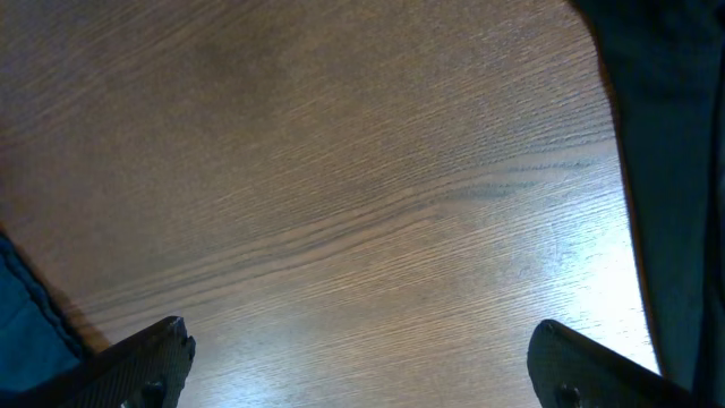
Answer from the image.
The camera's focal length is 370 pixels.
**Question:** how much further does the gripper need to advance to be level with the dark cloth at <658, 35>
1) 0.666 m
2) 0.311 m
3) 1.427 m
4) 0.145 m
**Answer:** 4

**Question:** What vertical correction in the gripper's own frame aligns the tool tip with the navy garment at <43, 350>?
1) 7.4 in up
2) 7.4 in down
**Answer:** 2

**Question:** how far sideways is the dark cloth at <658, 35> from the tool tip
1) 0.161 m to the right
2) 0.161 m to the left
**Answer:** 1

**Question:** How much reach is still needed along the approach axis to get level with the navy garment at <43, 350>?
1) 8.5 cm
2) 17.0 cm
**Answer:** 2

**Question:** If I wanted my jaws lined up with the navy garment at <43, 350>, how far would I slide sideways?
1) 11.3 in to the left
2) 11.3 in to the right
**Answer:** 1

